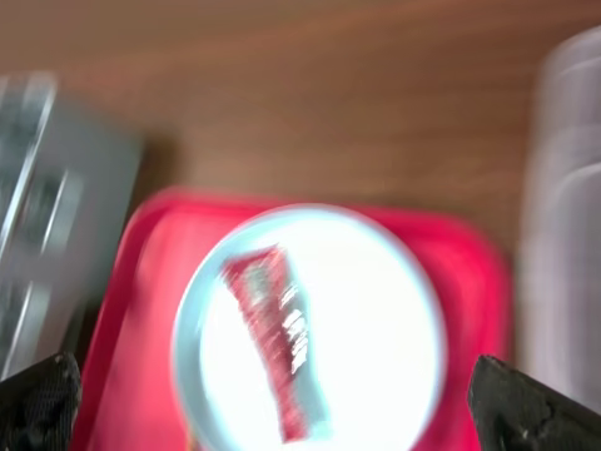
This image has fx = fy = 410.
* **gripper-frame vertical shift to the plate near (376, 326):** down 9.8 centimeters
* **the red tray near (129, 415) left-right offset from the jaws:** left 11.7 centimeters
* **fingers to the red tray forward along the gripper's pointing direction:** 15.9 centimeters
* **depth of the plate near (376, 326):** 26.3 centimeters
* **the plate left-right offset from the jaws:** right 6.5 centimeters
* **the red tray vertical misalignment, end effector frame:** down 20.3 centimeters
